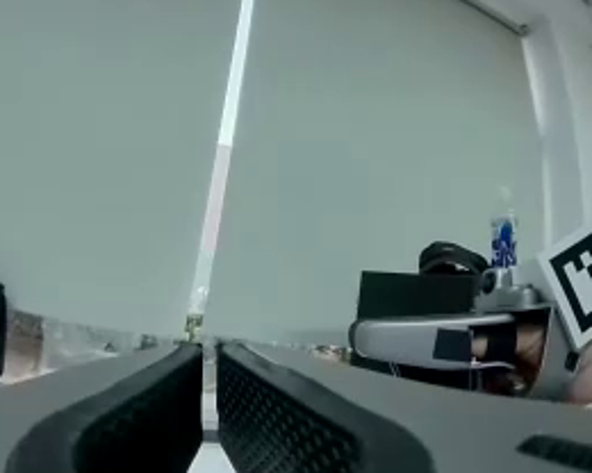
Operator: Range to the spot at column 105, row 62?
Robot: 0.90 metres from the camera.
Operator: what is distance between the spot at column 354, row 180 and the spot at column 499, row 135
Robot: Straight line: 0.97 metres.
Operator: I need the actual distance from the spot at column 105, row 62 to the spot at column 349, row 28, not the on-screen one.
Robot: Somewhere around 1.00 metres.
